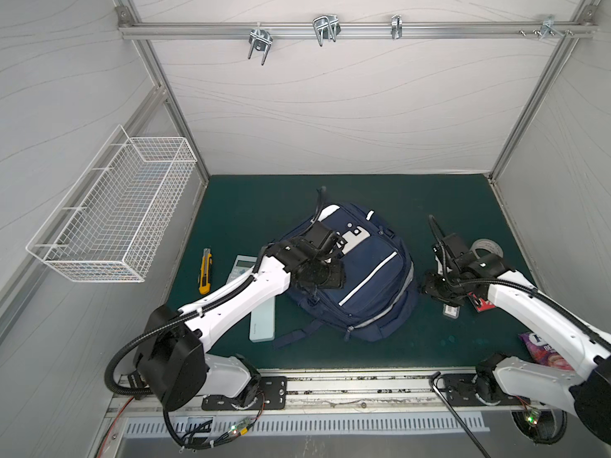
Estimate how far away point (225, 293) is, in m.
0.478
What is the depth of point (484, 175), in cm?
127.2
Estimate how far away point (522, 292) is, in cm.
52.3
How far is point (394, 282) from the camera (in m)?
0.860
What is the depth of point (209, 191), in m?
1.208
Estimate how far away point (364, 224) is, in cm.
103.3
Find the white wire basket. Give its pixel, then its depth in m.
(141, 181), 0.780 m
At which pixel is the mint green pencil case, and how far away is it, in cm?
(263, 324), 83.9 cm
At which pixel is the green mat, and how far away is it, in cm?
(223, 199), 120.2 cm
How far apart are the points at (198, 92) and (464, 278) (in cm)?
94.6
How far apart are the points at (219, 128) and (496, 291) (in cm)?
100.0
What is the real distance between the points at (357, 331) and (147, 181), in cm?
66.8
